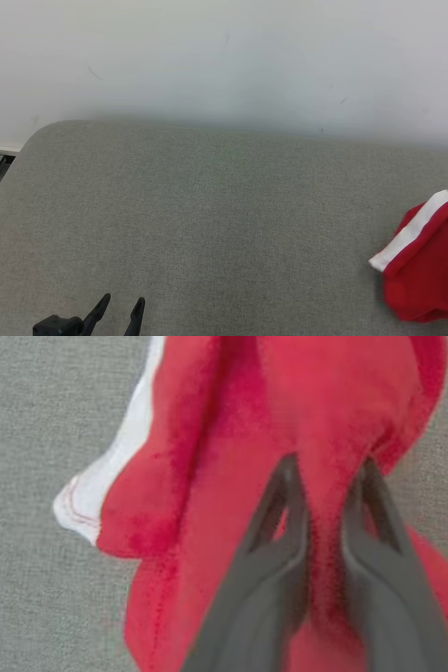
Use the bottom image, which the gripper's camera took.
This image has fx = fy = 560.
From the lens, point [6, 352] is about 28.2 cm away.
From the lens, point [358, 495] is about 8.7 cm away.
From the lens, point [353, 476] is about 8.9 cm away.
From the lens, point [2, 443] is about 27.9 cm away.
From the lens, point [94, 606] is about 26.7 cm away.
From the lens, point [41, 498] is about 27.3 cm away.
